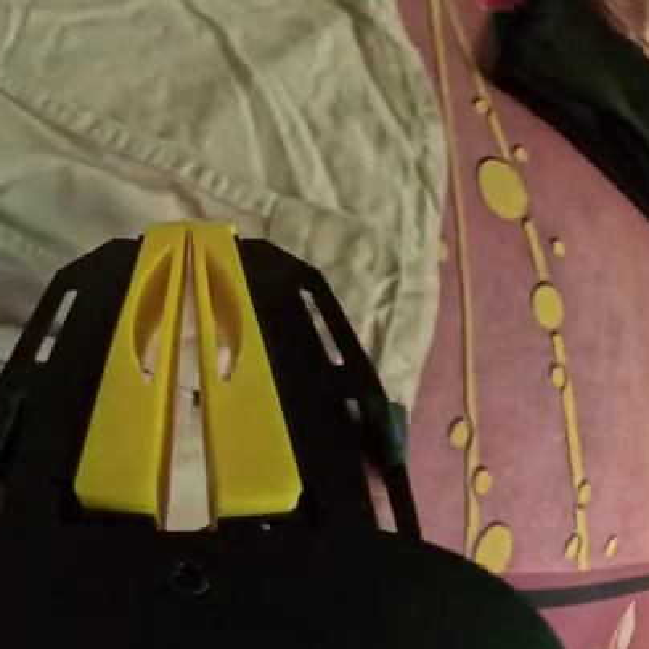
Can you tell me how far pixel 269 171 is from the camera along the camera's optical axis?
29.3 centimetres

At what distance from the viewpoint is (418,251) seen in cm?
32.3

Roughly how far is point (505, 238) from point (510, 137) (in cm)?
12.0

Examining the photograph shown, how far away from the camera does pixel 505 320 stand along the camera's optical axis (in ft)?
1.180

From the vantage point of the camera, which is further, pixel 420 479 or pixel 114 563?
pixel 420 479

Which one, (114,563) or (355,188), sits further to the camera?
(355,188)

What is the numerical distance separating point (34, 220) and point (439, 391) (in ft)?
0.953

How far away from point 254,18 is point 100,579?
407 millimetres

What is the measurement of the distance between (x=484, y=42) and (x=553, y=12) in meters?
0.123

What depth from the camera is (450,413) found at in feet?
1.063

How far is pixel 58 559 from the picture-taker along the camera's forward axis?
0.152ft

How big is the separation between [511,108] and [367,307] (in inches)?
12.06

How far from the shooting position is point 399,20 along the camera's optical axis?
1.217ft

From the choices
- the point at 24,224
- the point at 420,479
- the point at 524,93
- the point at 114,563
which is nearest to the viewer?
the point at 114,563

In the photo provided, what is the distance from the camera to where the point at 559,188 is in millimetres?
428

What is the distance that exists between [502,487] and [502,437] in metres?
0.037

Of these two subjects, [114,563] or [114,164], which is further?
[114,164]

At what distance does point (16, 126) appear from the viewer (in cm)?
22.9

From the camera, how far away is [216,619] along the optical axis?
47 millimetres

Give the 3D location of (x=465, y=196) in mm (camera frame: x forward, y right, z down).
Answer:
(374, 123, -102)

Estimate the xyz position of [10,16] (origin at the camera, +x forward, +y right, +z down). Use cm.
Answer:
(23.8, -23.8, -24.2)

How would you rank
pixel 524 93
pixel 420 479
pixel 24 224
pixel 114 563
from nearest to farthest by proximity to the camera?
pixel 114 563 < pixel 24 224 < pixel 420 479 < pixel 524 93

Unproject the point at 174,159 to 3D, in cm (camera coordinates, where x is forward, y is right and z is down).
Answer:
(26.8, -9.5, -10.7)
